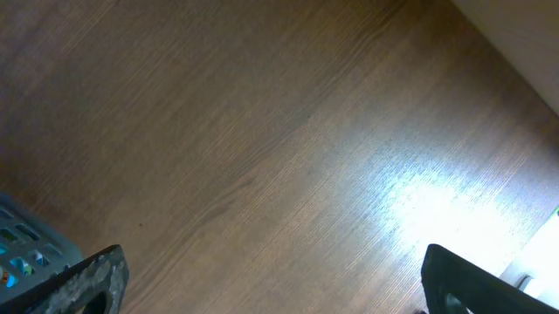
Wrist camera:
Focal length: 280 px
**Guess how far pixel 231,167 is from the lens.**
Pixel 231,167 sits 37.2 cm from the camera.

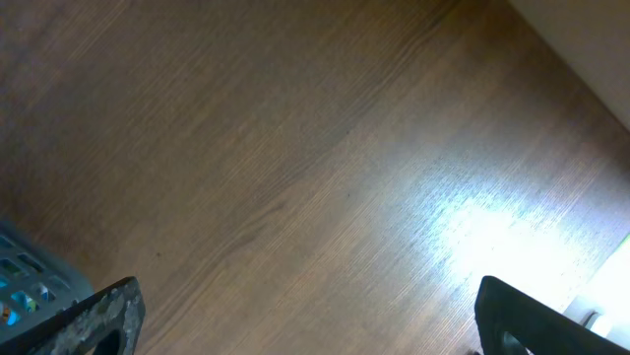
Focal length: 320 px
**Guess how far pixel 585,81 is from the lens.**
Pixel 585,81 sits 40.8 cm from the camera.

